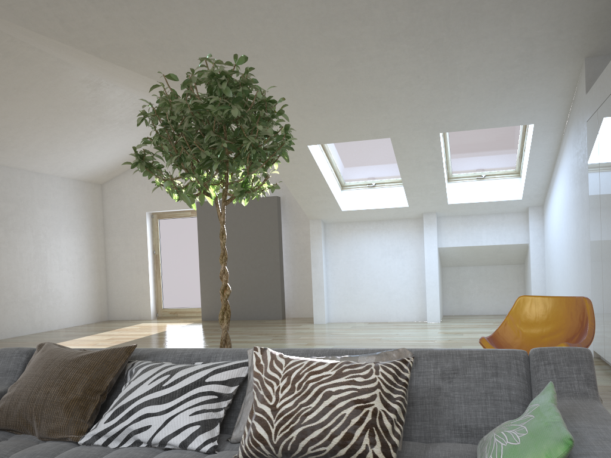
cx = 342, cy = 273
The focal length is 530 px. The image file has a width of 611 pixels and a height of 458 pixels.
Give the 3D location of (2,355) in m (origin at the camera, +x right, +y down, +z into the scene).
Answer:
(-1.53, 0.37, 2.38)

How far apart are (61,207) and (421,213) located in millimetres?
6532

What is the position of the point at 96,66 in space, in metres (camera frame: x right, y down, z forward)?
(-2.83, -2.38, 6.11)

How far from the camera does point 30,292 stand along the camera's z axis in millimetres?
8946

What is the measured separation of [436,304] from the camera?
8.25 m

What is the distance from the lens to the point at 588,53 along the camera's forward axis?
495 cm

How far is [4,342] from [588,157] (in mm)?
8251

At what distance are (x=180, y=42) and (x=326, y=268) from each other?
4508 millimetres

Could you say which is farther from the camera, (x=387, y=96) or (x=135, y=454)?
(x=387, y=96)

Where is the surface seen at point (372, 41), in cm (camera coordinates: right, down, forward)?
(28, -216, 494)

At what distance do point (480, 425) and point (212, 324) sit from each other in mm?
7952

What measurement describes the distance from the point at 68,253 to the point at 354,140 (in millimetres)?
6321

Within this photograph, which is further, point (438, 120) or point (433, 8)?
point (438, 120)

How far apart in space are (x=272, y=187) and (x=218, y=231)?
24.4 ft

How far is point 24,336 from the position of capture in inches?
339

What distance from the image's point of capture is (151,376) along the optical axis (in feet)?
6.43

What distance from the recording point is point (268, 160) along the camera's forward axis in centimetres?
242

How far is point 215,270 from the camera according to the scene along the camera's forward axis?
989 cm

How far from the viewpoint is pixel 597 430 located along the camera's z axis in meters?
1.42

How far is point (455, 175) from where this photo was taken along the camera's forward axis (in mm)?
7865

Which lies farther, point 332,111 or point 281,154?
point 332,111

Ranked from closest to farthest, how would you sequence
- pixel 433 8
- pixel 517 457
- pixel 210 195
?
pixel 517 457, pixel 210 195, pixel 433 8

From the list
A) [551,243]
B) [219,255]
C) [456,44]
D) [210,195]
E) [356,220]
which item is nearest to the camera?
[210,195]
